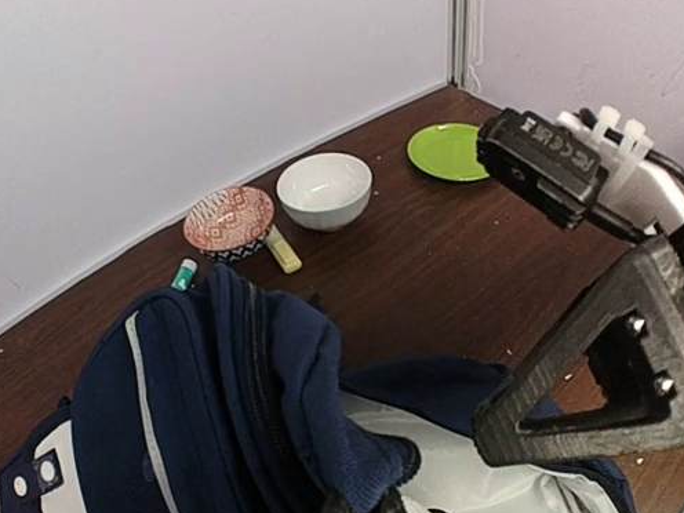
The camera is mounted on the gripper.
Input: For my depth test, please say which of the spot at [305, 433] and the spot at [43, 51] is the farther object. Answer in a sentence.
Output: The spot at [43, 51] is deeper.
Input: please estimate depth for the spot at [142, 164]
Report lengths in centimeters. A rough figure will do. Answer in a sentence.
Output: It's about 61 centimetres away.
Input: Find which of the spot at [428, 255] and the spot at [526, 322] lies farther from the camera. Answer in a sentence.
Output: The spot at [428, 255] is more distant.
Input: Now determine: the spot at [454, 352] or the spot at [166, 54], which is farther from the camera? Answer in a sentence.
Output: The spot at [166, 54] is deeper.
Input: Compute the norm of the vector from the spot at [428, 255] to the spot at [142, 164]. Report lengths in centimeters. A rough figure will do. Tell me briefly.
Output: Estimated: 41 centimetres.
